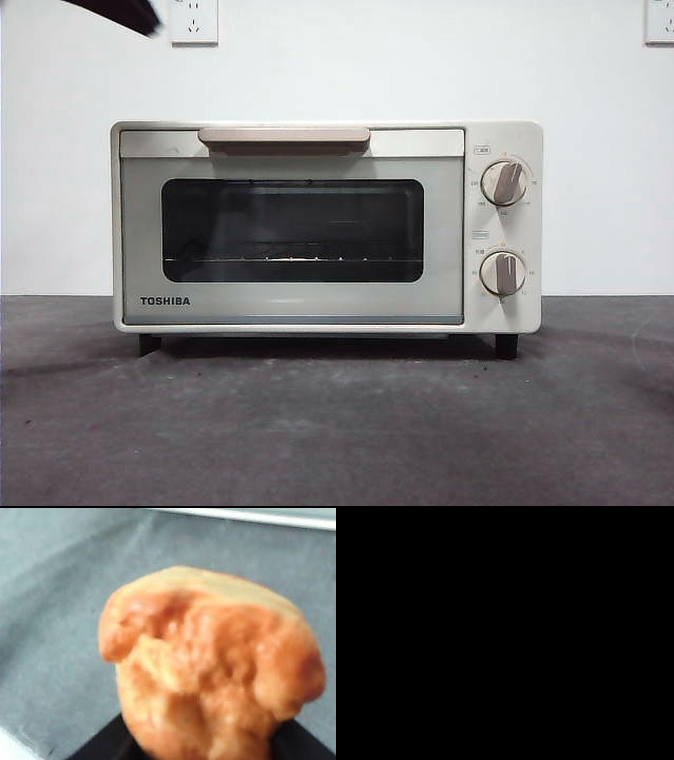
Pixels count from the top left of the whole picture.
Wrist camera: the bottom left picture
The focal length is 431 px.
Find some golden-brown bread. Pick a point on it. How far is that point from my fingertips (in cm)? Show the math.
Where the fingertips would meet: at (204, 704), depth ≈ 12.3 cm
Golden-brown bread: at (207, 679), depth ≈ 8.3 cm
Forward = object depth − fingertip depth = 8.3 − 12.3 = -4.0 cm
Right of the fingertips ≈ 0.0 cm
Down from the fingertips ≈ -1.5 cm
Distance = √(forward² + right² + down²) = √((-4.0)² + 0.0² + (-1.5)²) = 4.3 cm
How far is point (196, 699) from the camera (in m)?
0.083
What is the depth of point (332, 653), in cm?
34.4
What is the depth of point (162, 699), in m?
0.082
